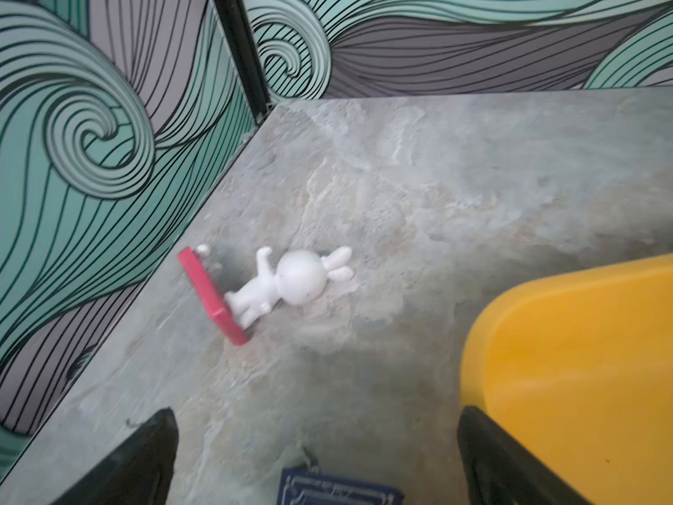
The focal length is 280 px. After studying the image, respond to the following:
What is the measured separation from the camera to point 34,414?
22.7cm

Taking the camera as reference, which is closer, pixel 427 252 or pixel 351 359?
pixel 351 359

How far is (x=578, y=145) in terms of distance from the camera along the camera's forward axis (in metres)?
0.285

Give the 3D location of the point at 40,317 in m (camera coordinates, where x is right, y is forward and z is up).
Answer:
(-0.259, 0.227, -0.053)

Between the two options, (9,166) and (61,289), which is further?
(61,289)

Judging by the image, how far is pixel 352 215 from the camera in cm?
27.2

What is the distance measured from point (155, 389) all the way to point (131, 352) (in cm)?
4.3

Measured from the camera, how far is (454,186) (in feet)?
0.904

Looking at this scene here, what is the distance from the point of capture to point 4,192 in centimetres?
19.8

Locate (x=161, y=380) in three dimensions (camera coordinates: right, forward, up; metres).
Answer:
(-0.132, 0.201, -0.090)

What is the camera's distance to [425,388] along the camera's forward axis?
17.2 centimetres

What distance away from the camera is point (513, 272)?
0.701ft

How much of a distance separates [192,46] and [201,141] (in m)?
0.103

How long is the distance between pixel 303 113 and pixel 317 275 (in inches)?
11.30

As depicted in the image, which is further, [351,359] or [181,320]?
[181,320]

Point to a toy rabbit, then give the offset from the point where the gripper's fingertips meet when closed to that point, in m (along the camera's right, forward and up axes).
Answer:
(293, 284), offset (-0.024, 0.104, 0.031)

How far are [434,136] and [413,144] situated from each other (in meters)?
0.025

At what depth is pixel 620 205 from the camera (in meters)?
0.237
